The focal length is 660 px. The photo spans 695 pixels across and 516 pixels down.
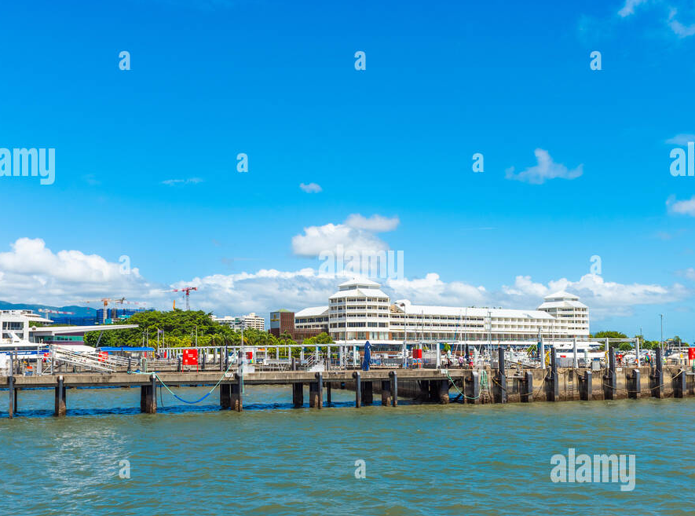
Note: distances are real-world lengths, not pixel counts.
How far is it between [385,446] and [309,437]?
530 centimetres

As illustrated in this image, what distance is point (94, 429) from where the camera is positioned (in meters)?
39.6

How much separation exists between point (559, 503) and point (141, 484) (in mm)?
14995

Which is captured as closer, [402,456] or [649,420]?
[402,456]

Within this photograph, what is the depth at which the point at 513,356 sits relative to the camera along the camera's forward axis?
69948 mm

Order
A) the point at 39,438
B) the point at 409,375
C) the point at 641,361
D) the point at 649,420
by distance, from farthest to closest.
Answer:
the point at 641,361 > the point at 409,375 > the point at 649,420 > the point at 39,438

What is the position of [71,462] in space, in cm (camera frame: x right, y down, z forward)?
(-1211, 901, 2859)

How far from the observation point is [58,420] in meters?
43.7

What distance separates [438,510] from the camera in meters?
20.2

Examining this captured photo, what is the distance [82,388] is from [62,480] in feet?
183

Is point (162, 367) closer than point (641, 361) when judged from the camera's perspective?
Yes

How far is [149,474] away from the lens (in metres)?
26.1

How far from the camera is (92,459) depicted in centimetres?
2932

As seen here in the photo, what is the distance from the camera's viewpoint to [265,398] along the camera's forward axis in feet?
214

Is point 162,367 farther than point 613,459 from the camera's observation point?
Yes

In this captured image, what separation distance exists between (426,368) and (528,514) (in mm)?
35637

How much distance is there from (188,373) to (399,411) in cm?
1582

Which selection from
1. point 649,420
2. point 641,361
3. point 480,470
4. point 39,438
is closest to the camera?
point 480,470

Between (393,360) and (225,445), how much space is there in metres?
42.2

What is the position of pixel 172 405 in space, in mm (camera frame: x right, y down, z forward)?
(-14355, 12164, 53645)

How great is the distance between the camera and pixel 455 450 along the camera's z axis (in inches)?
1228

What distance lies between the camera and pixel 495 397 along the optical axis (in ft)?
172

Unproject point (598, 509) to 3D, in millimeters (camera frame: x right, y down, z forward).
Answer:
(7948, 7950, 20171)
